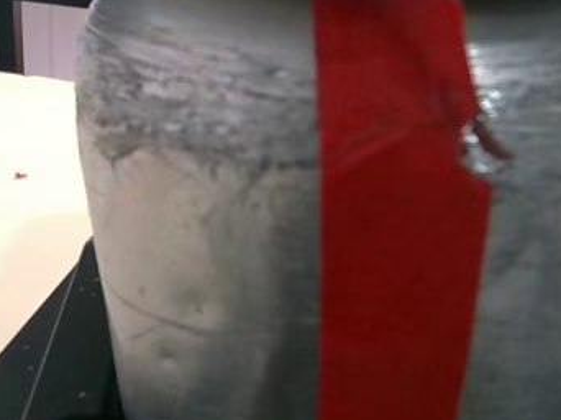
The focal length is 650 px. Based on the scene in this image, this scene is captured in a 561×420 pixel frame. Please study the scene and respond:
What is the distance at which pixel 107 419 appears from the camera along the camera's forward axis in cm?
6.0

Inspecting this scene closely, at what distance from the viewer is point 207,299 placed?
5.5 centimetres

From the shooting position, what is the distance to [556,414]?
6.0 cm

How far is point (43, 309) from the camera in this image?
0.230 feet

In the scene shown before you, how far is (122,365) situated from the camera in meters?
0.061

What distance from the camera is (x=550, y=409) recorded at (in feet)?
0.194

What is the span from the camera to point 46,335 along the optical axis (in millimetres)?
67

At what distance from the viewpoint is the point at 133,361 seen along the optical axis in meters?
0.059

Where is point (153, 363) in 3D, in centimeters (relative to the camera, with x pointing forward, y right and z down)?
(5.7, -1.1, 1.4)

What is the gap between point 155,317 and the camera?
0.056 m
